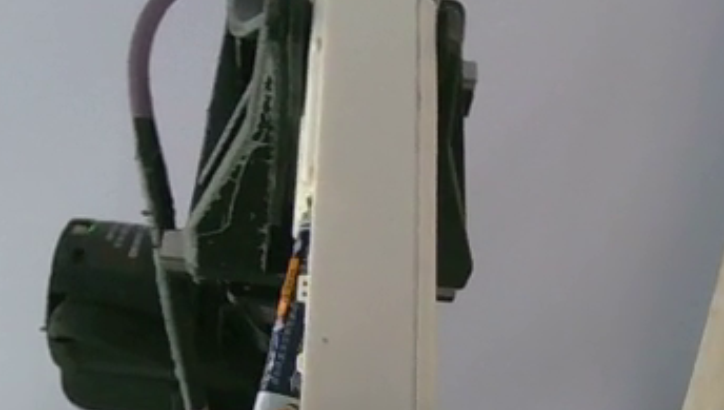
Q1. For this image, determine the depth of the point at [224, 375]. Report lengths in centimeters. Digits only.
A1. 33.5

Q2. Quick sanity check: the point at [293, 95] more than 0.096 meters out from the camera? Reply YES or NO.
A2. YES.

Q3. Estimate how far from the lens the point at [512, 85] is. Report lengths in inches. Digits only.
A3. 28.2

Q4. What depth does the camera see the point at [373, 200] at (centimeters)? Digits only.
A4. 14.9

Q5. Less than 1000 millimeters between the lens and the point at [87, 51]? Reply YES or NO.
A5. YES.

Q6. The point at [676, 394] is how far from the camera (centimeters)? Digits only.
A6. 75.0

